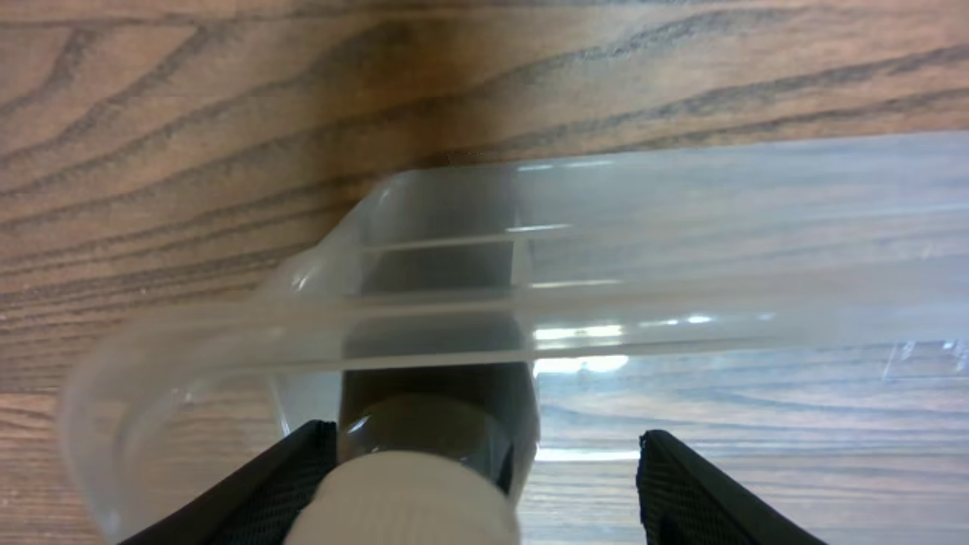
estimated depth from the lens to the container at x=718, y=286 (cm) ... 15.4
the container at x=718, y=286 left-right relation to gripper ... right
